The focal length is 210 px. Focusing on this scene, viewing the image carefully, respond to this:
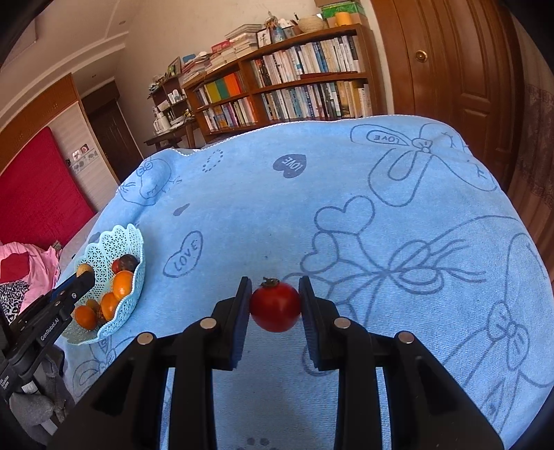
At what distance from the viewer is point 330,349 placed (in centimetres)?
6.6

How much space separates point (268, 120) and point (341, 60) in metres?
0.707

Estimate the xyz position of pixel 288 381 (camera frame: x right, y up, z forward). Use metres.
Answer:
(0.011, -0.122, 0.137)

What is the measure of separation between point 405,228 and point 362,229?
0.052 m

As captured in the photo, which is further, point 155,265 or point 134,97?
point 134,97

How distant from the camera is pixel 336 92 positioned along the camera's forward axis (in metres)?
0.964

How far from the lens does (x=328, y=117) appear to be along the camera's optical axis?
1.108m

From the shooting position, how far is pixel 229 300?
95 millimetres

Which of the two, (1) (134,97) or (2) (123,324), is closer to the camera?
(2) (123,324)

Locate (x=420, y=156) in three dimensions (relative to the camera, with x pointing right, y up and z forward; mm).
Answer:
(225, 111, 261)

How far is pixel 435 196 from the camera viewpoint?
218mm

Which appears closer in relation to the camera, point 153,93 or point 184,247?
point 184,247

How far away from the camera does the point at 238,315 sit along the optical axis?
84 millimetres

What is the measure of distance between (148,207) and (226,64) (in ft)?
4.321

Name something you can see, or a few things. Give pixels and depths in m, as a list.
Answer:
- bookshelf [284, 80]: 1.087 m

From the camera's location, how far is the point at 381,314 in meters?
0.154

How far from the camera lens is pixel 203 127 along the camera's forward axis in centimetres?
181.7

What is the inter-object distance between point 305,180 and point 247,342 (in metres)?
0.241
